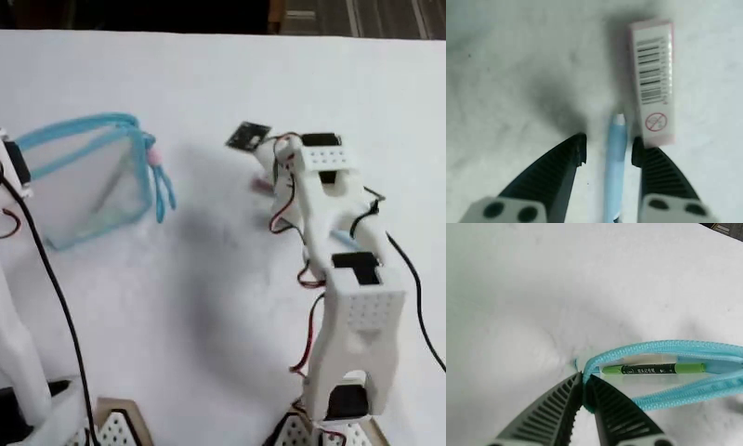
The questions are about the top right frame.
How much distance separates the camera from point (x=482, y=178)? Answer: Approx. 16.1 cm.
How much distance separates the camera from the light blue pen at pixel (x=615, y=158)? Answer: Approx. 15.1 cm.
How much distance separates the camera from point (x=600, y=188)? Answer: Approx. 17.2 cm.
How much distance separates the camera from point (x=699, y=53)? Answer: Approx. 12.4 cm.
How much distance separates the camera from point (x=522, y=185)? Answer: Approx. 8.9 cm.
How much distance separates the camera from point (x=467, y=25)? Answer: Approx. 11.5 cm.
